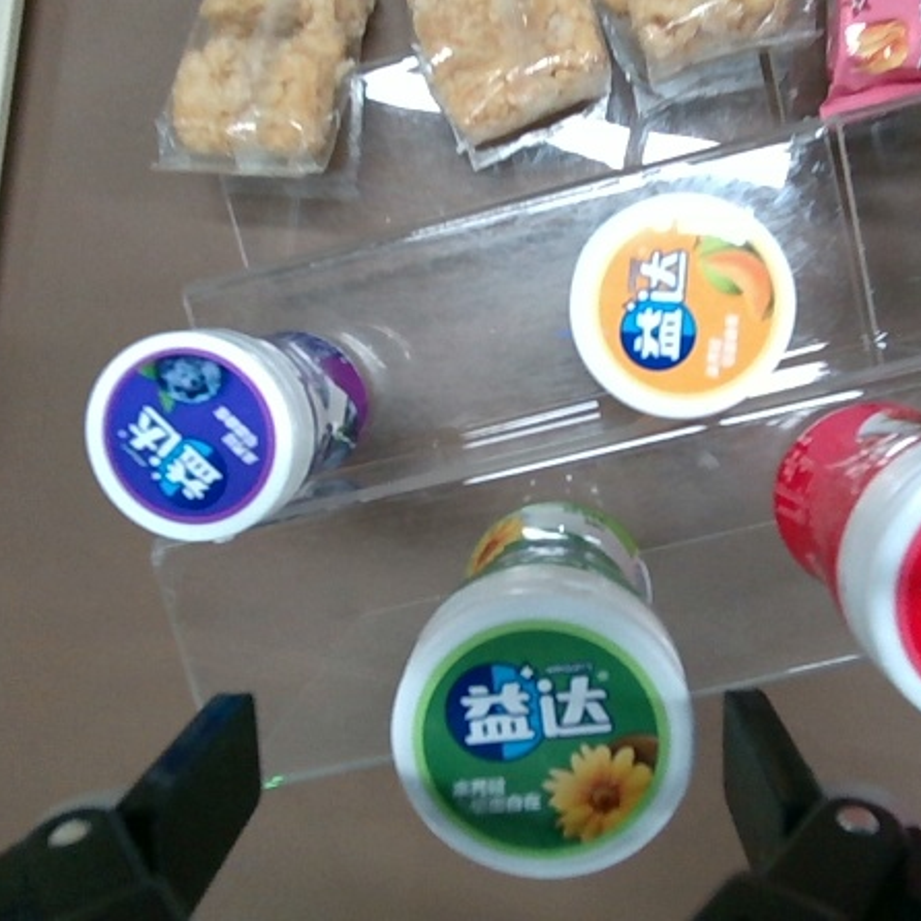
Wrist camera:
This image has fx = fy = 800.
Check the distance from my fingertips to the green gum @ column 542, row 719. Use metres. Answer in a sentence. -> Measured at the fingertips, my distance to the green gum @ column 542, row 719 is 0.018 metres.
